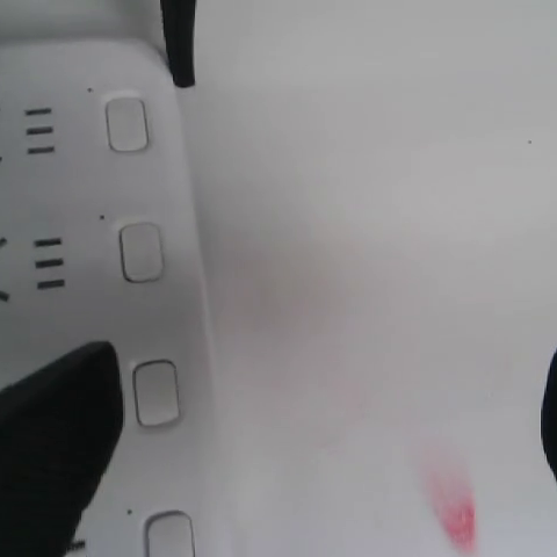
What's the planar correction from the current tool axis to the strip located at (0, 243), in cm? Move the gripper 9.4 centimetres left and 1.9 centimetres up.
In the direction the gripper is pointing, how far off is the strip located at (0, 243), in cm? The strip located at (0, 243): 5.7 centimetres.
